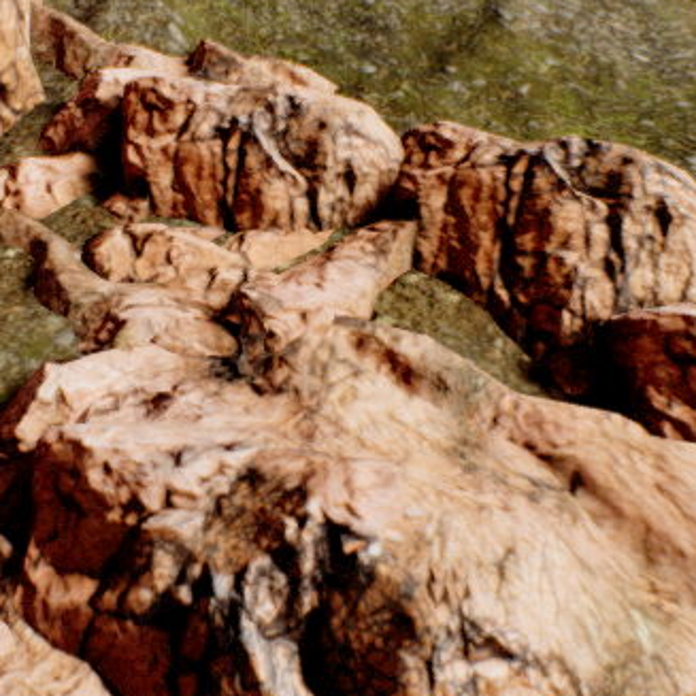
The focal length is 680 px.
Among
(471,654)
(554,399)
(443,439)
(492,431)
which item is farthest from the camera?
(554,399)

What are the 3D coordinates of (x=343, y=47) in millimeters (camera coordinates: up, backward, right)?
(25877, -56574, -339)

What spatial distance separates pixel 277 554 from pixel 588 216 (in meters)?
25.4

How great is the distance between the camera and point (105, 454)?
20.9 m

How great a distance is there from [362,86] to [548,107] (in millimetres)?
13972

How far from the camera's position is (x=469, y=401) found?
103ft

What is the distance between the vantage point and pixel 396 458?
2471 centimetres

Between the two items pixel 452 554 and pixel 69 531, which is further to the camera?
pixel 69 531

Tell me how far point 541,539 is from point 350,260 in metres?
18.6

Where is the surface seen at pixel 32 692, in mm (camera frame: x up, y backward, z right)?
(-8917, -17966, -8277)

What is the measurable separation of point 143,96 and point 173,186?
6.24 m

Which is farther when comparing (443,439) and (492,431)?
(492,431)

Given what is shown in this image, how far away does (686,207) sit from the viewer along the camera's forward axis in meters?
37.7

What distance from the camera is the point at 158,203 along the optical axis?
126 ft

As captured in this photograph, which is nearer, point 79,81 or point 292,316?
point 292,316

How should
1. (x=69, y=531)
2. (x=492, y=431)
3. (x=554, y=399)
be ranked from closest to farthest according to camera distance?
(x=69, y=531)
(x=492, y=431)
(x=554, y=399)

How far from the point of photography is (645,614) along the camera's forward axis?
77.5ft

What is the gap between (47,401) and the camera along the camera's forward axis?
1002 inches

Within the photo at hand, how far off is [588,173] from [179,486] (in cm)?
2857

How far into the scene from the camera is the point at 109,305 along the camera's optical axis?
3150 cm

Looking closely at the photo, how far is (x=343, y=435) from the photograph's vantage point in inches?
1015

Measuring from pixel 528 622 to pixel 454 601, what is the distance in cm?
205

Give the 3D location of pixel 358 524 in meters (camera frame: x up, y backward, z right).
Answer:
(-4.67, -19.77, 0.12)
